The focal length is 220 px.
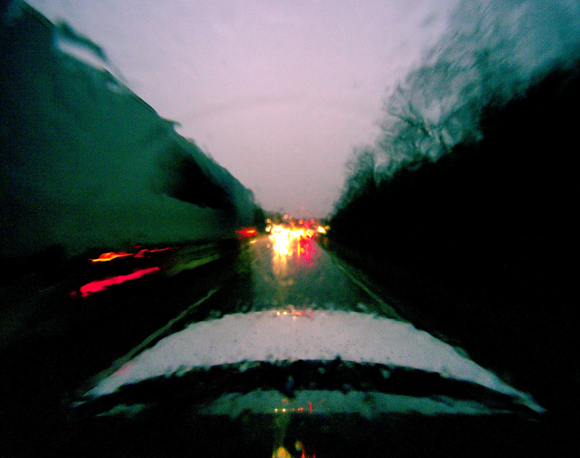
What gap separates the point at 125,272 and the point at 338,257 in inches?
383

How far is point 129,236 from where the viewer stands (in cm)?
386

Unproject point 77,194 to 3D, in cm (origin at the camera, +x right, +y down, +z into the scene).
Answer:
(-296, -44, 297)

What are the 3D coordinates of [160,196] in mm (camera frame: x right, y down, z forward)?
(-2895, -670, 4701)

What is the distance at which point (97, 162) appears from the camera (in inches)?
128

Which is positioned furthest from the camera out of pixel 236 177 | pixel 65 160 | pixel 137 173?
pixel 236 177

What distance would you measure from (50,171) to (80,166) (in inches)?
16.0

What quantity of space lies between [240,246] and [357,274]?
6.60 m

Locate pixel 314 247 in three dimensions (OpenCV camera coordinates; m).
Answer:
(6.96, 6.48, 72.97)

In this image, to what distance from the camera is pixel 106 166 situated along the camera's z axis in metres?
3.40

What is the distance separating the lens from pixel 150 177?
437cm

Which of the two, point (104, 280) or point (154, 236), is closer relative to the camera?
point (104, 280)

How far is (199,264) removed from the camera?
675 cm

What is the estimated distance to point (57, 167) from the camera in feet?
8.90

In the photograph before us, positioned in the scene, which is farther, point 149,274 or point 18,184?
point 149,274

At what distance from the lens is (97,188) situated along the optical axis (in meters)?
3.26

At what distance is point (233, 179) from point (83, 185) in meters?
7.27

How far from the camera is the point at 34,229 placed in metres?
2.48

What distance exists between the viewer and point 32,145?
8.04 feet

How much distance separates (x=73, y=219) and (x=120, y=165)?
3.93 ft

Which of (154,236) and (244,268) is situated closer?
(154,236)

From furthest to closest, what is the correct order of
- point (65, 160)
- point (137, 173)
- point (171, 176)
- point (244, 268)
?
1. point (244, 268)
2. point (171, 176)
3. point (137, 173)
4. point (65, 160)

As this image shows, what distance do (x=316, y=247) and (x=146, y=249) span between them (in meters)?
69.7
